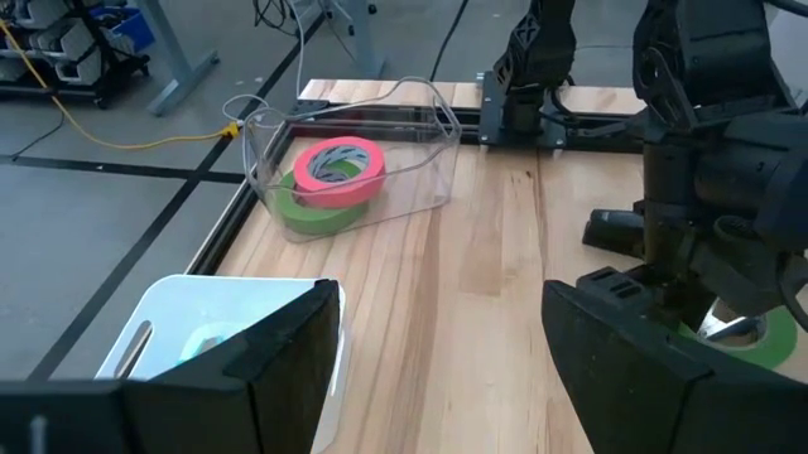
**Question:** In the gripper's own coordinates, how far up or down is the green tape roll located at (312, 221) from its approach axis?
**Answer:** 10.8 centimetres down

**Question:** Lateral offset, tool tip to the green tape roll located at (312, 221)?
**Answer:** 13.0 centimetres left

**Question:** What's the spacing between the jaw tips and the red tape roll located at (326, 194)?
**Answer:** Approximately 40.8 centimetres

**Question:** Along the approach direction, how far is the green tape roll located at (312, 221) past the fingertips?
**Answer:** Approximately 38.8 centimetres

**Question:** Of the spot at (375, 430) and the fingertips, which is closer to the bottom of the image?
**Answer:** The spot at (375, 430)

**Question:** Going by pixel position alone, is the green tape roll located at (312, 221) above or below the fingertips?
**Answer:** Above

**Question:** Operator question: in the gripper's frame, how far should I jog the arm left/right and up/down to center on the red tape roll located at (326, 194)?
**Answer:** 11.0 centimetres left and 7.4 centimetres down

